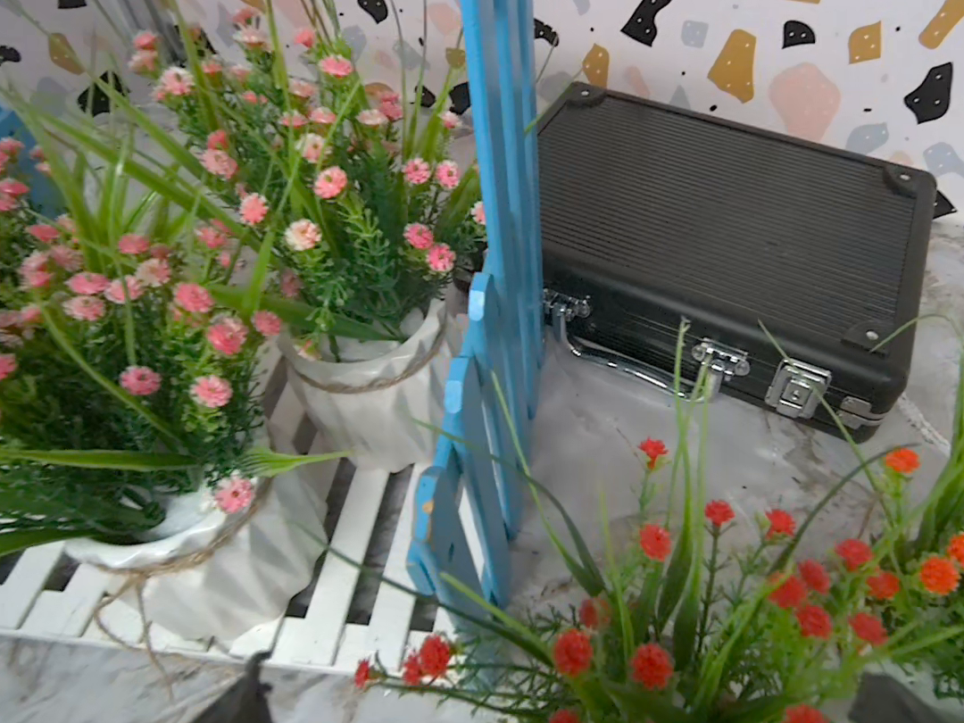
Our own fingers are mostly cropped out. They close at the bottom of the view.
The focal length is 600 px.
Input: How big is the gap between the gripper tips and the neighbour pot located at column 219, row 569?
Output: My estimate: 207 millimeters.
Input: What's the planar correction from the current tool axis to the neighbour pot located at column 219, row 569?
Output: Shift 143 millimeters to the left and 89 millimeters down.
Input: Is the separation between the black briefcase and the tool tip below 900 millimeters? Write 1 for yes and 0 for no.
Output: 1
